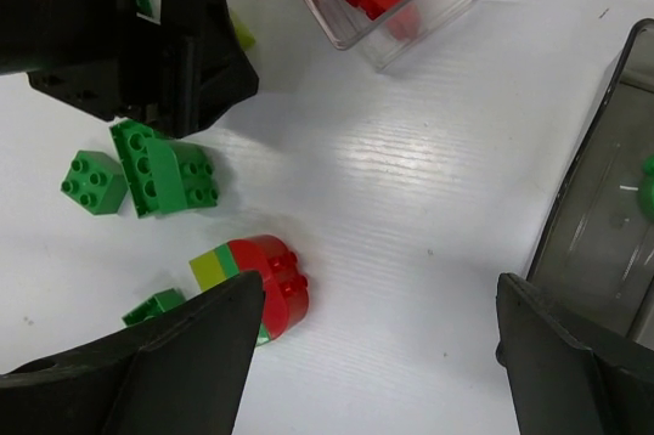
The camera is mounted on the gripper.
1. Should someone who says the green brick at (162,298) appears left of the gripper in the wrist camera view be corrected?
no
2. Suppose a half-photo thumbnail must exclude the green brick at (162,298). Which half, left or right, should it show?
right
